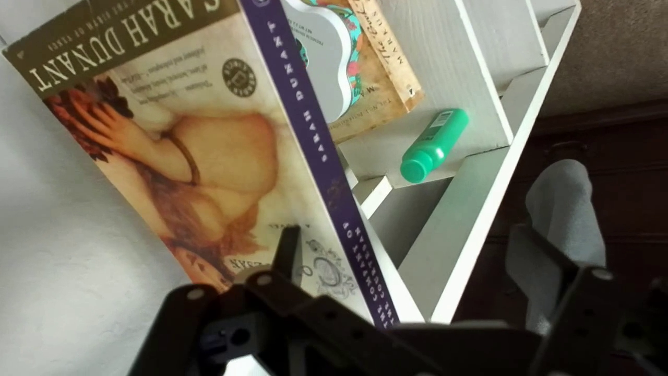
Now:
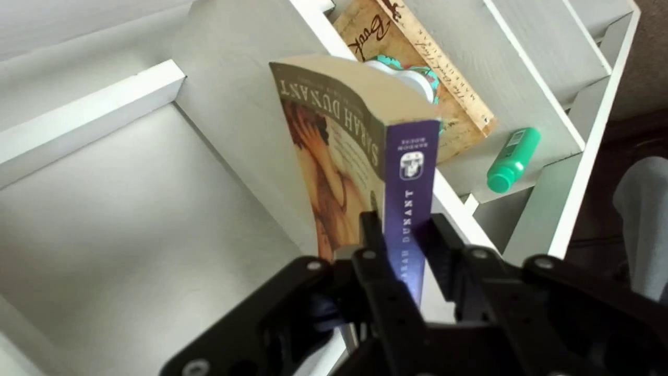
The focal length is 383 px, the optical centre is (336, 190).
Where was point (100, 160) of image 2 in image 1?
out of view
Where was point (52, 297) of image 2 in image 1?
out of view
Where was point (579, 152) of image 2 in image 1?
[506, 146]
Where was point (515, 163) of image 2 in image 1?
[436, 148]
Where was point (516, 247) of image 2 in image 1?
[421, 252]
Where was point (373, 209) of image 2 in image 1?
moved
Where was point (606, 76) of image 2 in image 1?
[543, 66]
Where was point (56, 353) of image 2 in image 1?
out of view
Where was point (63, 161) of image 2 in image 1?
out of view
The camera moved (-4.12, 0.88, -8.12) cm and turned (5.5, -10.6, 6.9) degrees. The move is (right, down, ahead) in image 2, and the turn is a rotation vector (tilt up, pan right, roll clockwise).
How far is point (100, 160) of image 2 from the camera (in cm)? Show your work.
Same point in image 1: out of view, so can't triangulate
Depth by eye ≈ 33.1 cm
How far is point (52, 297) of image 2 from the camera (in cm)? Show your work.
Same point in image 1: out of view, so can't triangulate
Depth by eye ≈ 29.1 cm
